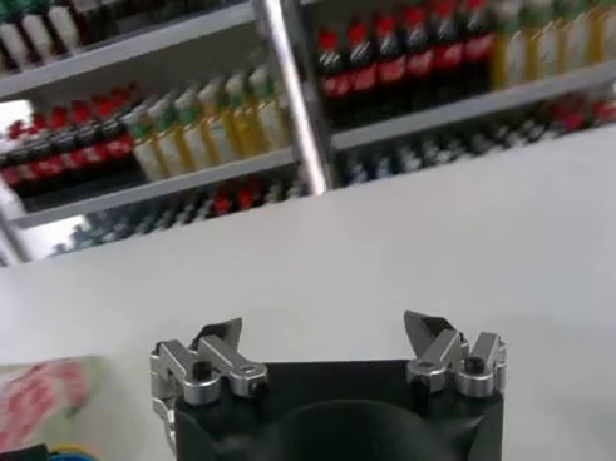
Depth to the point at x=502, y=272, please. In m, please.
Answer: 0.355 metres.
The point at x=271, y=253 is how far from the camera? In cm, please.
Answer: 49.1 centimetres.
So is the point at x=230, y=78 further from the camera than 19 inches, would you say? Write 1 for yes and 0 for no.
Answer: 1
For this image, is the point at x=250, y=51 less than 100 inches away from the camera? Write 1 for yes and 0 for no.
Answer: 1
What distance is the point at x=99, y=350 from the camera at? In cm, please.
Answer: 41.4 centimetres.
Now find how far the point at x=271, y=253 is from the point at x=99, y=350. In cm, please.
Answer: 20.4 centimetres.
